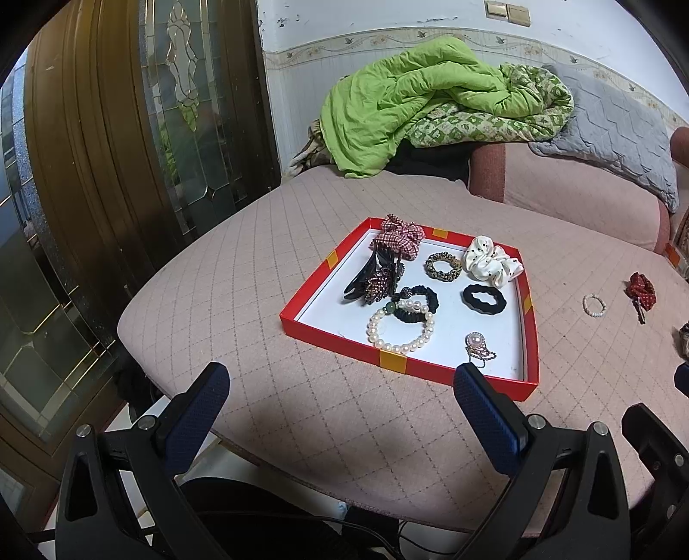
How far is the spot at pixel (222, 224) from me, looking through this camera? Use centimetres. 58.3 cm.
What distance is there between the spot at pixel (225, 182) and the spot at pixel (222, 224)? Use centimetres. 48.1 cm.
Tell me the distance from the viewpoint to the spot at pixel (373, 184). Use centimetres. 67.6 cm.
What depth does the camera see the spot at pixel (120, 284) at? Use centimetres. 61.5 cm.
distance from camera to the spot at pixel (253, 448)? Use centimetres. 19.8 cm.
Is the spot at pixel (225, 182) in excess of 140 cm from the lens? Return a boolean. False
